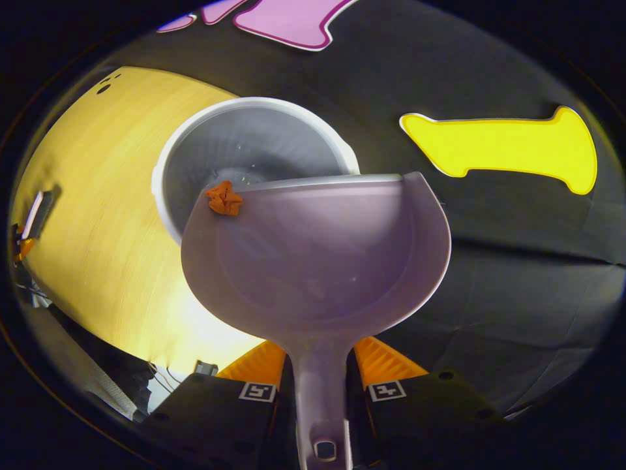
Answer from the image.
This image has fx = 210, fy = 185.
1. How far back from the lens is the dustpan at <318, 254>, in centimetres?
Approximately 18.6 centimetres.
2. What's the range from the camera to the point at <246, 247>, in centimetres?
Approximately 19.1 centimetres.
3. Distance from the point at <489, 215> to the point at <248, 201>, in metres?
Approximately 0.446 metres.
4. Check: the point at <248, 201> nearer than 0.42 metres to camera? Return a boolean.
True
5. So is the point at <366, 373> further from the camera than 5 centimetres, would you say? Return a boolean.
True
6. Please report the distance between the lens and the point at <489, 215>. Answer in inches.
Approximately 12.5 inches.
